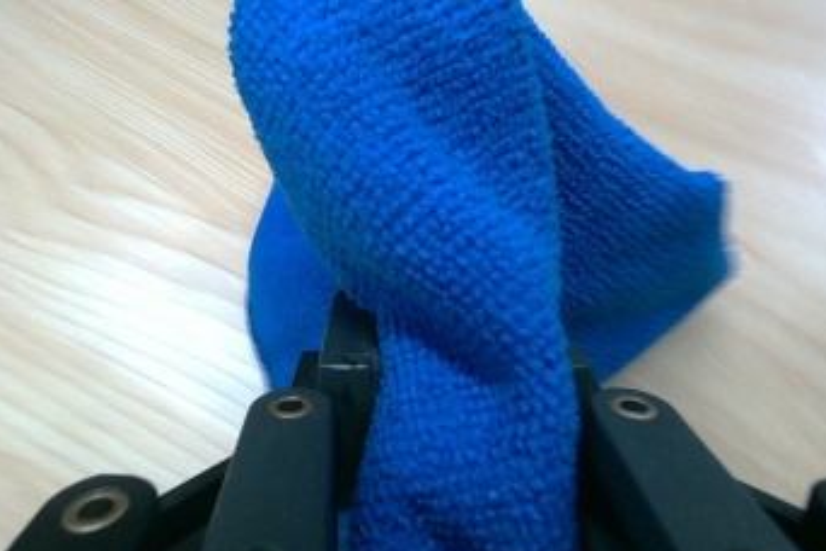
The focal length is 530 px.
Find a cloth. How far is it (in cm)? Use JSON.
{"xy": [457, 276], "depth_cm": 7.2}
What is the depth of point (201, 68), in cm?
21.7
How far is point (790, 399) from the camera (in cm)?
14.5
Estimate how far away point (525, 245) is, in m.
0.075
